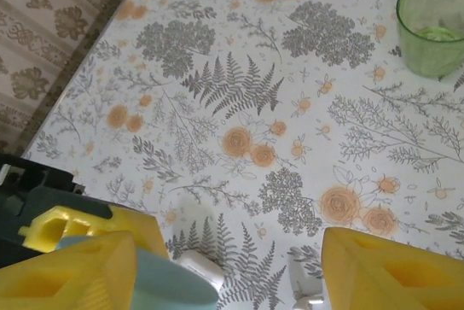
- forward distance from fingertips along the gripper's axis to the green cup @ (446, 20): 298 millimetres
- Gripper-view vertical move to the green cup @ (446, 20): up
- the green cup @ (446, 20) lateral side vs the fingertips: right
